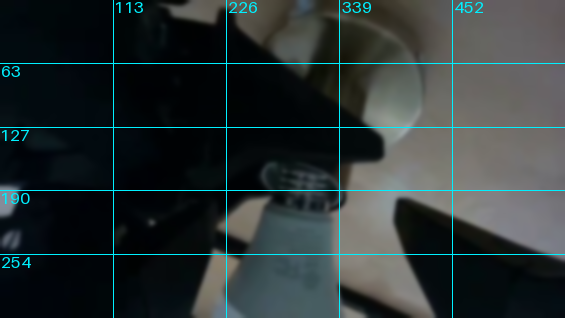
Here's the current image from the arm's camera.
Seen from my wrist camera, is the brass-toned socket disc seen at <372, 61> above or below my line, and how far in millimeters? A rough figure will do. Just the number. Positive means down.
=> -53
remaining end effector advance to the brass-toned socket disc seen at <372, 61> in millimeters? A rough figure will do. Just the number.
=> 66
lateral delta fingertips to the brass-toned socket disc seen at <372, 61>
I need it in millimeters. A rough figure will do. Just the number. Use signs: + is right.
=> +37
